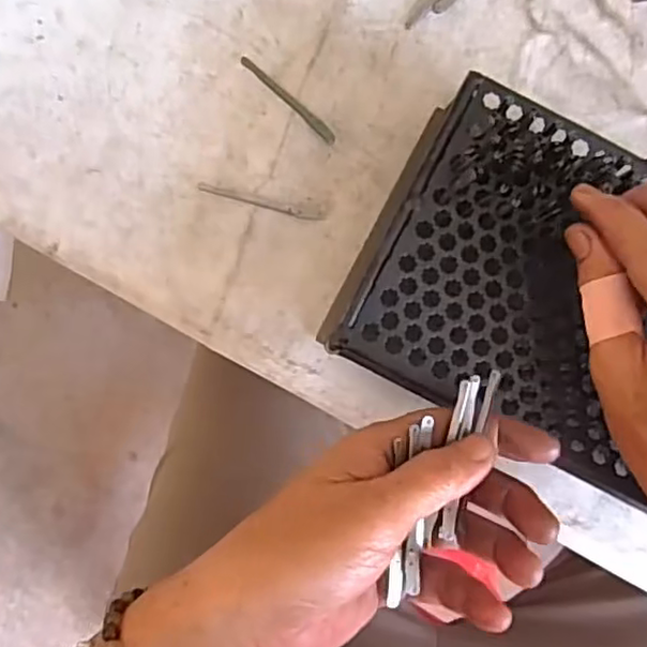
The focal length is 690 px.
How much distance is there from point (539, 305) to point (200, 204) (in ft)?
0.590

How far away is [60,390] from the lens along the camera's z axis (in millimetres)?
949

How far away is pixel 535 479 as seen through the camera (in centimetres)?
37.2

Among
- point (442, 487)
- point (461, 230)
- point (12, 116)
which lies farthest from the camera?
point (12, 116)

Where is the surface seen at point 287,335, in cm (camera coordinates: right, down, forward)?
(-1.9, 0.7, 36.3)

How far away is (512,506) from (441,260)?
109mm

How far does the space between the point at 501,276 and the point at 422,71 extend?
141 millimetres

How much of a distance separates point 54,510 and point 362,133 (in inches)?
30.56

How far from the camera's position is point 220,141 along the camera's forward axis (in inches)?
14.51

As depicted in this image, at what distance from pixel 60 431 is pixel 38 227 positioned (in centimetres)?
65.6

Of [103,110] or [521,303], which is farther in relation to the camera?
[103,110]

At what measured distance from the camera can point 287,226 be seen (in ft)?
1.209

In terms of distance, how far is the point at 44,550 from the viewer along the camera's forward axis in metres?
0.940

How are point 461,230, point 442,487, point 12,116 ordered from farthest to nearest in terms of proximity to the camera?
point 12,116 > point 461,230 > point 442,487

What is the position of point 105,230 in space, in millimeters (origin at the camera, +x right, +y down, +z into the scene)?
(-114, -49, 359)

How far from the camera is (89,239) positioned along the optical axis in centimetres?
35.8

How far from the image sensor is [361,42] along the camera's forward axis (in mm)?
378

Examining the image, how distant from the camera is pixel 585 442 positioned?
32.2 cm

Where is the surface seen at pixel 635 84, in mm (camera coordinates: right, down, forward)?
(178, -136, 390)

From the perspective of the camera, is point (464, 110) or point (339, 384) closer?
point (464, 110)

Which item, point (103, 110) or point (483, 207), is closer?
point (483, 207)

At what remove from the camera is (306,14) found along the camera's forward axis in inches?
14.78

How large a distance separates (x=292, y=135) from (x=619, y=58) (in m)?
0.193
